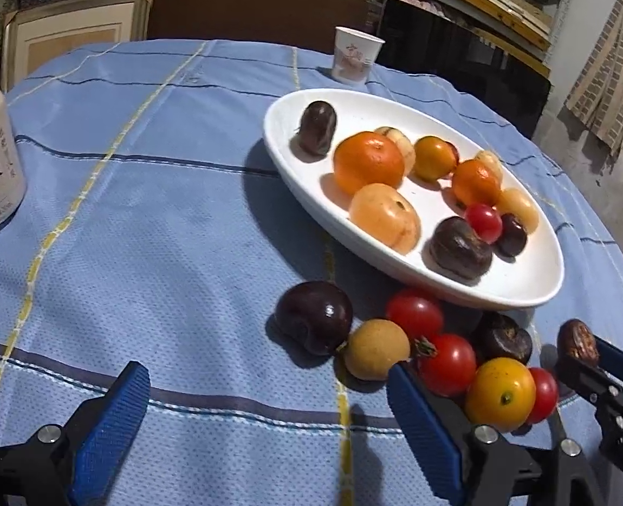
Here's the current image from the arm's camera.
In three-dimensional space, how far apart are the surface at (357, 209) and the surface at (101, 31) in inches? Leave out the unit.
51.2
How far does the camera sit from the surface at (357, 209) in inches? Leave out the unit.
6.7
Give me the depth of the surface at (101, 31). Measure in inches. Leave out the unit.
33.2
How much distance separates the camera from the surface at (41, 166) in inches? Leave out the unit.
7.0
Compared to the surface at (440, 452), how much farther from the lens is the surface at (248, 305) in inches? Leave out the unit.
3.3
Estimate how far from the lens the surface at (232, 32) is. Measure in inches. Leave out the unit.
40.8
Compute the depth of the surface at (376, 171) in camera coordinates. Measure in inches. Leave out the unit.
7.6
